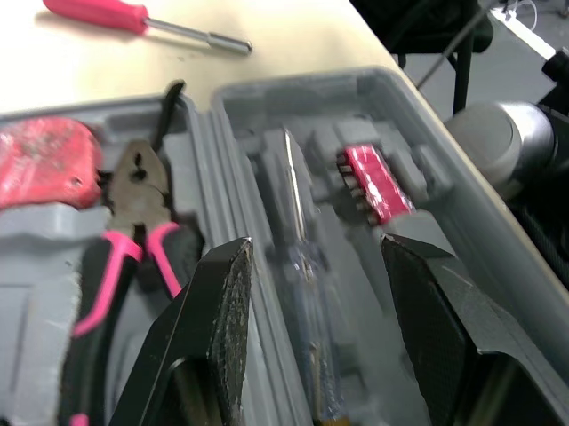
Depth reading at pixel [281, 374]?

12 centimeters

Please compute the straight-line distance between pixel [384, 150] and pixel [341, 373].

12 centimeters

Of pixel [341, 373] and pixel [293, 220], which has the smaller depth?

pixel [341, 373]

how far apart pixel [330, 256] and pixel [31, 210]

13 centimeters

Give me the direct distance from pixel [488, 309] to pixel [281, 374].

8 centimeters

which of pixel [31, 210] and pixel [488, 309] does the camera see from farther away

pixel [31, 210]

In this picture, how far from the camera is pixel [330, 256]?

15 centimeters

From where this photo was taken, how far away is pixel [384, 150]?

19 centimeters

